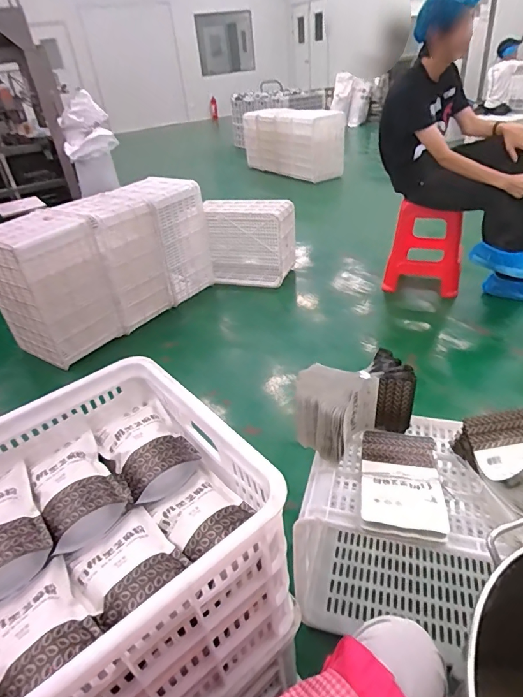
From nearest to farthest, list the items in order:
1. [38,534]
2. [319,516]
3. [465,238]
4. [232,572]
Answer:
1. [232,572]
2. [38,534]
3. [319,516]
4. [465,238]

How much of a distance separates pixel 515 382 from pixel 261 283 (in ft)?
5.115

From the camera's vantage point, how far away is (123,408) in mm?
745

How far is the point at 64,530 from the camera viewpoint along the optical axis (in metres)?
0.542

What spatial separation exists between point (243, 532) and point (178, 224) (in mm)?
2288

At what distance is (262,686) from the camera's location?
67.4 centimetres

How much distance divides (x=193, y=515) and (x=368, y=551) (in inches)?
28.57

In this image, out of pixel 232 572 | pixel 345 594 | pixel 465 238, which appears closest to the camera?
pixel 232 572

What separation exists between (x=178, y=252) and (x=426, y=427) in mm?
1910

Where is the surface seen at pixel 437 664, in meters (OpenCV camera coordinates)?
(0.217, 0.388, 0.510)

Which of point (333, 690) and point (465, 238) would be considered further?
point (465, 238)

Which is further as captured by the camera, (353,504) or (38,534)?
(353,504)

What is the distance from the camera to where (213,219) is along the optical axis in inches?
112.04

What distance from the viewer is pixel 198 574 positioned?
42.2 cm

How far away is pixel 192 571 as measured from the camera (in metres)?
0.420

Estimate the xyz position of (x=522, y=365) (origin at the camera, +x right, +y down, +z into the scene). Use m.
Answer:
(1.131, 0.074, 1.862)

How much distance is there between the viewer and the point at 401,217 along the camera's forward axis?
238.4cm

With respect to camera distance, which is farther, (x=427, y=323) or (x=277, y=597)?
(x=427, y=323)

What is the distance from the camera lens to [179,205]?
244.4 centimetres

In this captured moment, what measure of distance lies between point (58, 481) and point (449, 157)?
82.40 inches

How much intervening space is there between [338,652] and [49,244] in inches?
80.82

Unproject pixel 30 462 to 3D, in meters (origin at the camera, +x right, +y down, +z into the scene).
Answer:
(-0.377, 0.186, 0.674)

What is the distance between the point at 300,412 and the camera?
85.9cm
